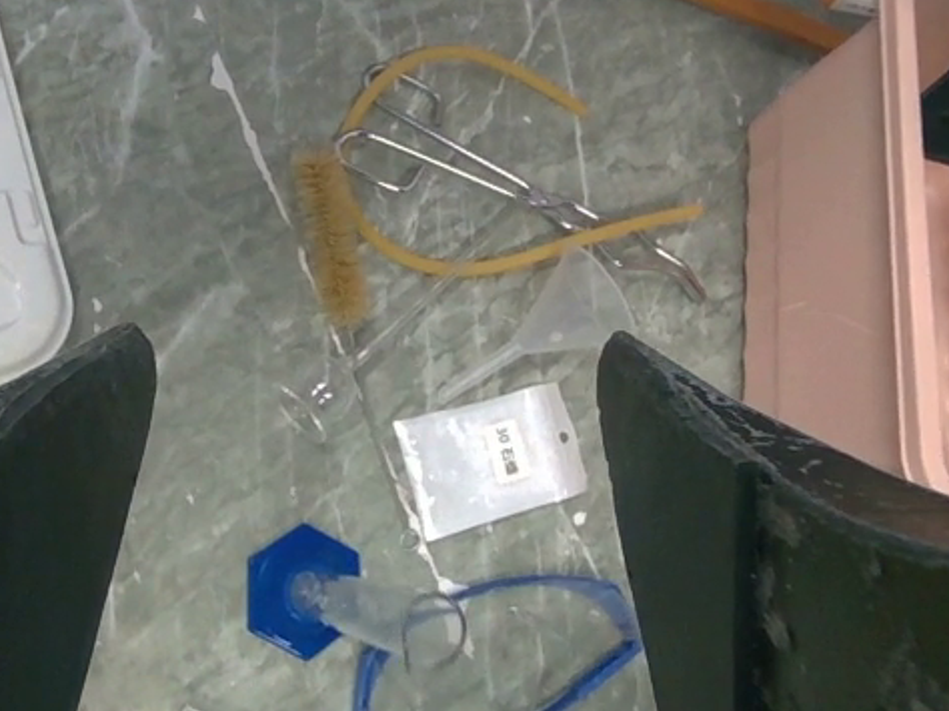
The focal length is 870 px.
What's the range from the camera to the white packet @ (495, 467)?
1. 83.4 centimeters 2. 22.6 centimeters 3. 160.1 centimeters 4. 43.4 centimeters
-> 4
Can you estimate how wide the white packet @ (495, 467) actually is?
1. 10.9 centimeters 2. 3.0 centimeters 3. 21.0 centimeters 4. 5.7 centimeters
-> 4
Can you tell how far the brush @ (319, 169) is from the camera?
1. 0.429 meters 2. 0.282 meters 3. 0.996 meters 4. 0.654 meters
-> 1
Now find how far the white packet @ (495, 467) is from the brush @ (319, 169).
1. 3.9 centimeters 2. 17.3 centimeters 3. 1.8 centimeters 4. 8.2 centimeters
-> 2
